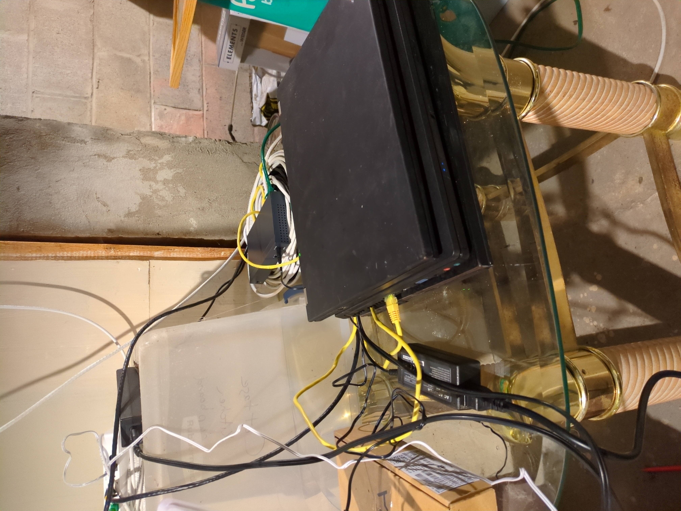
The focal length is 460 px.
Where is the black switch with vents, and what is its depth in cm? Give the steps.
Pixel: (268, 236)
Endpoints: (257, 283), (279, 191)
Size in pixels = √((279 − 257)² + (283 − 191)²) = 95 px
Actual size ≈ 16.1 cm
Depth = focal length × actual size / size in pixels = 460 × 16.1 / 95 = 78.0 cm
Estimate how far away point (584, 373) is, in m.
0.508
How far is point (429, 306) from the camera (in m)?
0.596
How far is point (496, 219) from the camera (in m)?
0.501
